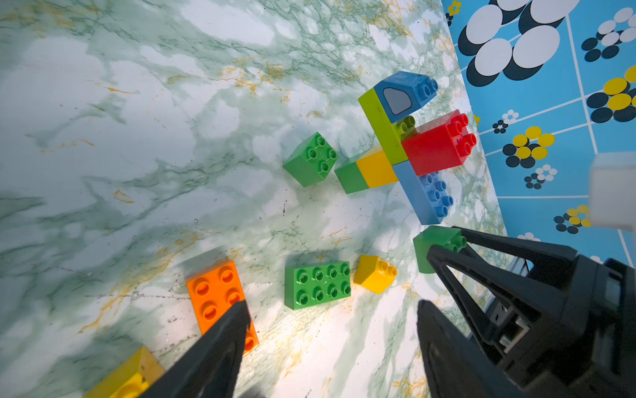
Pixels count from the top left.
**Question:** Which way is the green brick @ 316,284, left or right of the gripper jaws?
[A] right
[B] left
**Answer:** B

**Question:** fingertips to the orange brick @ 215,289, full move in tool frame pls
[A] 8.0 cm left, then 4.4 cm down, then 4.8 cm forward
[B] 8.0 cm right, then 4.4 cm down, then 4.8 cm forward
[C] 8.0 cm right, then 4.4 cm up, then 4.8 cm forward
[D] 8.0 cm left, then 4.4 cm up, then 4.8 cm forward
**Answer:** A

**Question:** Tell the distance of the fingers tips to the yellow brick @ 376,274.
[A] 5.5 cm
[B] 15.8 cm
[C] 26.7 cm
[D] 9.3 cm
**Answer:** B

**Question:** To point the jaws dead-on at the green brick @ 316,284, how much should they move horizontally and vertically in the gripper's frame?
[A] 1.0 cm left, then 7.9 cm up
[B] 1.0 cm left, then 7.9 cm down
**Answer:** B

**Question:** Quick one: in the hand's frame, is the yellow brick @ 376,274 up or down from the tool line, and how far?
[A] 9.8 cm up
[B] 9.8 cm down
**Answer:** B

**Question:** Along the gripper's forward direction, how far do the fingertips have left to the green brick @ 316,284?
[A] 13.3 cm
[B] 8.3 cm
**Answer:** B

